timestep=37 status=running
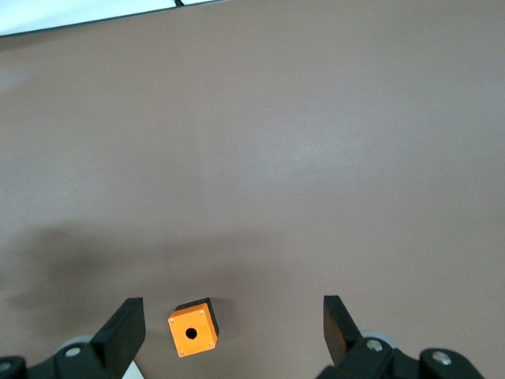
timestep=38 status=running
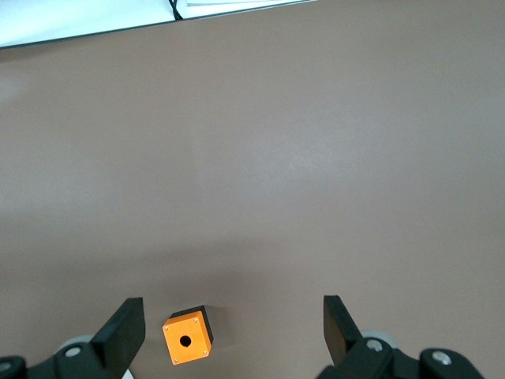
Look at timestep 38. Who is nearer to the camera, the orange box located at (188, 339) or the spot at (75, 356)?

the spot at (75, 356)

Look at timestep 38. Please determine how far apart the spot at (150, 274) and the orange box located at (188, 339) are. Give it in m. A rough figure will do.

around 0.15m

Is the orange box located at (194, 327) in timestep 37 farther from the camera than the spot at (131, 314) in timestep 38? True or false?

true

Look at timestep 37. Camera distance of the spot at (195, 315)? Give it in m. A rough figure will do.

around 0.57m

